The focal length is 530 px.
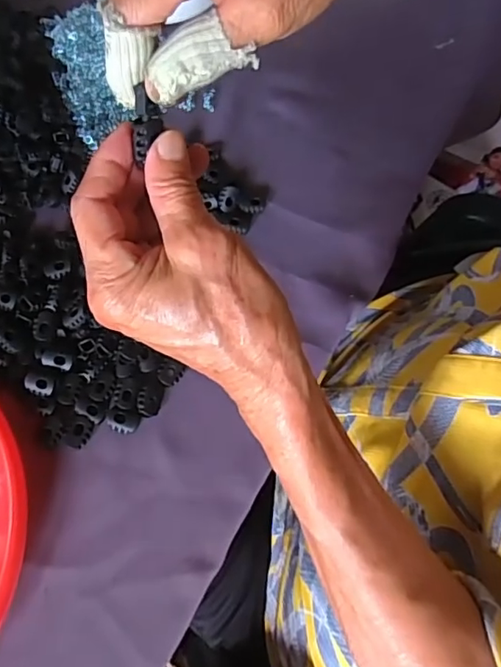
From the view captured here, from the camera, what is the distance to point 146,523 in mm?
358

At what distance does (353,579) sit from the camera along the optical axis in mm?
246

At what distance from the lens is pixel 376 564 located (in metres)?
0.246

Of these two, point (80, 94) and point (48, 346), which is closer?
point (48, 346)

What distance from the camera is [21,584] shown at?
330mm

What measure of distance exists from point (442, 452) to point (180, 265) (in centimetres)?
20.8

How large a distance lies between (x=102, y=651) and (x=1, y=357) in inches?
7.49

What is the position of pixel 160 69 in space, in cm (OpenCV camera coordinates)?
(-3.7, -10.5, 19.1)

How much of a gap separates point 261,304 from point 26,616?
260mm

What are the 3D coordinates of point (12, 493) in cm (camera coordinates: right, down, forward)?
(-16.0, 10.1, 34.2)

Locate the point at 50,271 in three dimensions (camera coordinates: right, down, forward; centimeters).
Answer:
(-15.7, -5.0, 38.1)

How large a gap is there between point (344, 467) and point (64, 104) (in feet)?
1.243

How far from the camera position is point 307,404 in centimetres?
22.1

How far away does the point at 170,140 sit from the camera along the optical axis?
8.15 inches

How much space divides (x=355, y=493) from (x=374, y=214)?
0.279 meters

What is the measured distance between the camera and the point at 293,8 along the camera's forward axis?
0.190 m

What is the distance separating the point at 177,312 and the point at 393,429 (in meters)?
0.213

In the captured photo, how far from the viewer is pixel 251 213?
0.436 m

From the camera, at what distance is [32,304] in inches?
14.40
